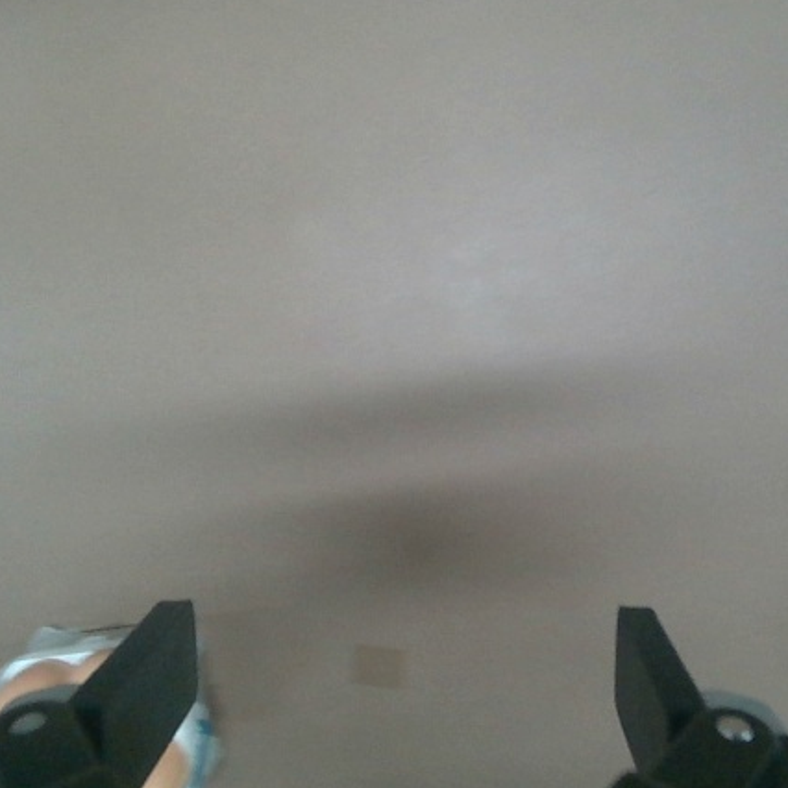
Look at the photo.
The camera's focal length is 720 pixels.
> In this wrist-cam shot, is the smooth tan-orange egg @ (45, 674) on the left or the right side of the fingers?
left
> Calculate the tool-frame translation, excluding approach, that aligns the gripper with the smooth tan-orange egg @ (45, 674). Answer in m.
left 0.205 and down 0.128
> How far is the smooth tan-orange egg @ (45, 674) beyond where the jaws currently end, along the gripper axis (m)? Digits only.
0.197
